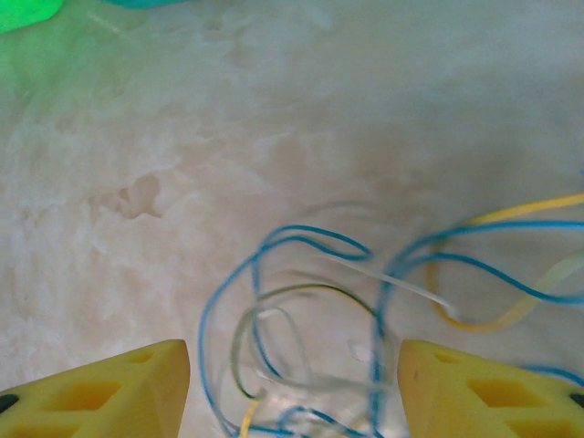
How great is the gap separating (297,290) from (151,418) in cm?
9.5

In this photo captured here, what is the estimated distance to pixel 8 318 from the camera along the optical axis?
298 mm

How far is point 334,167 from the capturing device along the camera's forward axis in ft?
0.509

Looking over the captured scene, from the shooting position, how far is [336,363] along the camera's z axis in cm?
14.9

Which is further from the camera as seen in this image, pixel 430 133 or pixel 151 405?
pixel 430 133

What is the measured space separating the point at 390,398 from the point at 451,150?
0.316ft

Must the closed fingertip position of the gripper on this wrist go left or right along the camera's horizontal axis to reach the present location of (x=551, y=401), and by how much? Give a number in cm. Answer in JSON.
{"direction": "right", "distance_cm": 4.5}

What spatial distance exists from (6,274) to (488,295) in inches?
14.24

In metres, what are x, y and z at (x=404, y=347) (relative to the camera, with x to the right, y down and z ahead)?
(0.028, 0.031, 0.090)

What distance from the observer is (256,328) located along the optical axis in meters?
0.170

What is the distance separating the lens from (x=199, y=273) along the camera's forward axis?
0.627ft

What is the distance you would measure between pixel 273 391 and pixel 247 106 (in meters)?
0.138

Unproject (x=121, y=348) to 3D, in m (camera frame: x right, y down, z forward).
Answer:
(-0.105, 0.077, 0.220)

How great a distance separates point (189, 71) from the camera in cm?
20.6

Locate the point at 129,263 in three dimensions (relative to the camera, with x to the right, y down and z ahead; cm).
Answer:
(-10.1, 2.5, 22.2)

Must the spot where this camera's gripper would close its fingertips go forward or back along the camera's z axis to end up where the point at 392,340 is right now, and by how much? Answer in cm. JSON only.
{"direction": "forward", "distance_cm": 4.4}

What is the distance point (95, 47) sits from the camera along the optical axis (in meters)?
0.258

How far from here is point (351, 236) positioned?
0.149 meters

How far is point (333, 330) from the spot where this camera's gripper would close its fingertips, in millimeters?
60

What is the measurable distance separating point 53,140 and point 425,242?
0.289 m

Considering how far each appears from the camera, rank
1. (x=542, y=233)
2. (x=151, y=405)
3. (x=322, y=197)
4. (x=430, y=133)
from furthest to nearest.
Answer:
(x=322, y=197), (x=430, y=133), (x=542, y=233), (x=151, y=405)

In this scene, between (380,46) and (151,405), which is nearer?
(151,405)

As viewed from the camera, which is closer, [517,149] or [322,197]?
[517,149]

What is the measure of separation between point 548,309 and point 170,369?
0.376ft

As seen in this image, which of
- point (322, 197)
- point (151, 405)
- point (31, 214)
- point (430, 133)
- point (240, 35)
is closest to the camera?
point (151, 405)

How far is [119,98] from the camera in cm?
23.9

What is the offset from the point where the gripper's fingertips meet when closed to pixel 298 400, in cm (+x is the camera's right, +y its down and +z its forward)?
(0.2, 4.2, 6.2)
